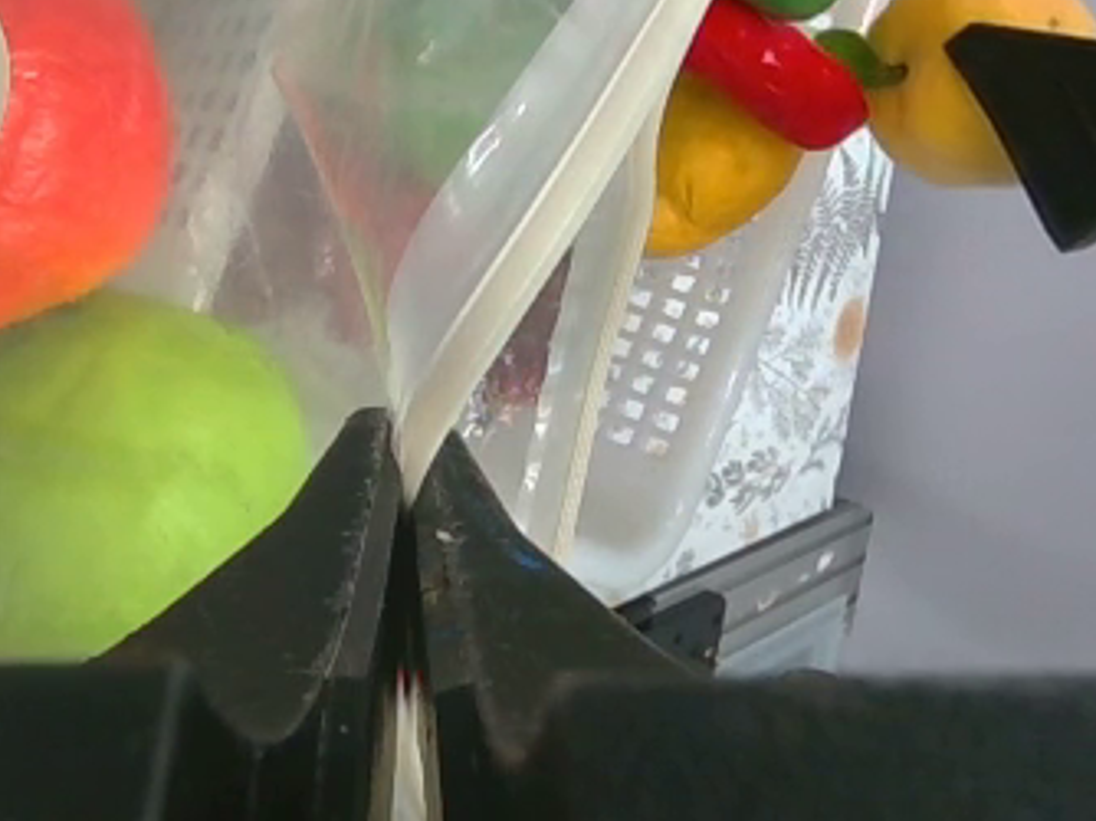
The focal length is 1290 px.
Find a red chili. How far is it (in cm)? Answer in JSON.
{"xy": [753, 60], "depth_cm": 39.7}
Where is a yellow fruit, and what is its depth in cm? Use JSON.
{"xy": [936, 129], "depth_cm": 41.1}
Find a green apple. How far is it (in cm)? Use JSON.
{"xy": [60, 507], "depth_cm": 16.2}
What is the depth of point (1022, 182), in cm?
38.7
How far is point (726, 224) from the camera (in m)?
0.449
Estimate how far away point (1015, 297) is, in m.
0.792
